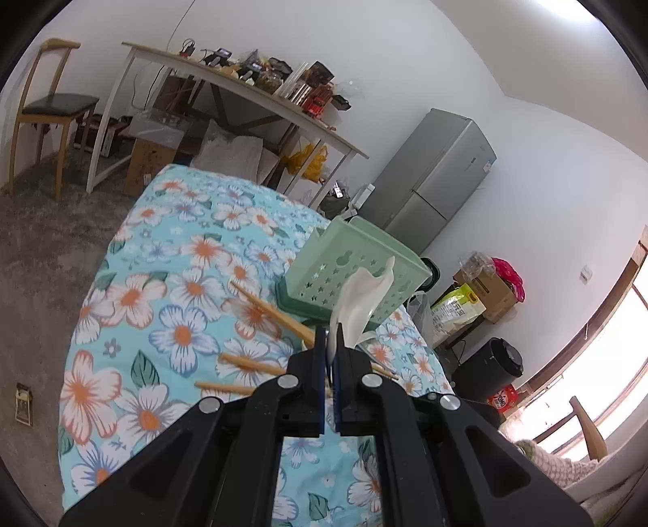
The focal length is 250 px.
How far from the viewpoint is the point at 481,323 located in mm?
1713

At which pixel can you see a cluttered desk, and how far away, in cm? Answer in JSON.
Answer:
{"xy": [242, 89], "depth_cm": 69.3}

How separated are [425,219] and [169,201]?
2152mm

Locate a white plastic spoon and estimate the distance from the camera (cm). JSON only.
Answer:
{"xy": [360, 300], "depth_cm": 12.9}

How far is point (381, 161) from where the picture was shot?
225.5cm

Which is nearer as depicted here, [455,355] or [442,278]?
[455,355]

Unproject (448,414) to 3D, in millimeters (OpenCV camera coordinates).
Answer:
(37, 42, 58)

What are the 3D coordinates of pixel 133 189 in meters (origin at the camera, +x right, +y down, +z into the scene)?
(-0.939, -0.412, 0.908)

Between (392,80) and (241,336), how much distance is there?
2.465 m

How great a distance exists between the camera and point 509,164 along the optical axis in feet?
5.751

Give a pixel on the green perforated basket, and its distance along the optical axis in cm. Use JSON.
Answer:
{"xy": [327, 265], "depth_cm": 29.0}

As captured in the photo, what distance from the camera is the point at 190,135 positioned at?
1.098 m

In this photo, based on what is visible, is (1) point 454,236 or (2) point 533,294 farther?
(1) point 454,236

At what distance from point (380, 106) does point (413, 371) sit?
230.2cm

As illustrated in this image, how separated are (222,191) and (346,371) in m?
0.422

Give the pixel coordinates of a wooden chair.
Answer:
(45, 117)

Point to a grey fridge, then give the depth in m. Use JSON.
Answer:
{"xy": [433, 178], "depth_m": 1.822}

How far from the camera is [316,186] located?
1842 mm

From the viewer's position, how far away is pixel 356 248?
11.17 inches

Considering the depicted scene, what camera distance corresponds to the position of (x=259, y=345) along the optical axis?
0.783 ft

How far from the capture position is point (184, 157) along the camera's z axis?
1016 mm
